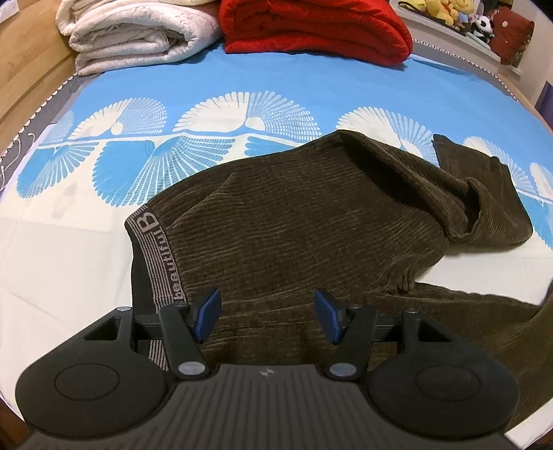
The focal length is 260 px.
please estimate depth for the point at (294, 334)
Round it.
The point at (294, 334) sits about 24 centimetres away.
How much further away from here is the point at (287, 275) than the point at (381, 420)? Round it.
The point at (287, 275) sits 24 centimetres further back.
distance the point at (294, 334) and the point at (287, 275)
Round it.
7 centimetres or so.
